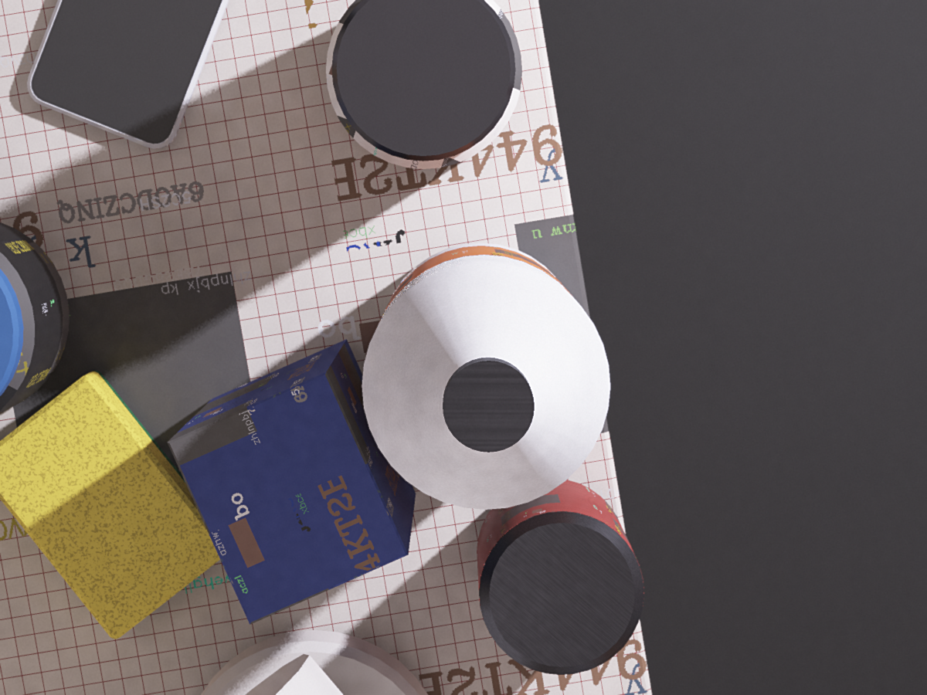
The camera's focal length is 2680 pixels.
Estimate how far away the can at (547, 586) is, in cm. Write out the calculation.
Real span: about 6.5 cm
Opposite edges: (481, 612), (633, 553)
Span in the image = sqrt((633 - 481)^2 + (612 - 553)^2) = 163 px
Distance from the camera = focal length * real span / span in the image = 2680 * 6.5 / 163 = 106.9 cm
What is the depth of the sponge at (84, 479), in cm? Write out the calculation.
Real span: about 9.8 cm
Opposite edges: (34, 415), (175, 593)
Span in the image = sqrt((175 - 34)^2 + (593 - 415)^2) = 227 px
Distance from the camera = focal length * real span / span in the image = 2680 * 9.8 / 227 = 115.7 cm
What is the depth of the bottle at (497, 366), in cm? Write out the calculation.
Real span: about 8.7 cm
Opposite edges: (395, 469), (569, 294)
Span in the image = sqrt((569 - 395)^2 + (469 - 294)^2) = 247 px
Distance from the camera = focal length * real span / span in the image = 2680 * 8.7 / 247 = 94.4 cm
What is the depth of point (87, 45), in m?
1.16
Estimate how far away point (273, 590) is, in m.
1.00
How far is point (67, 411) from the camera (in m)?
1.15
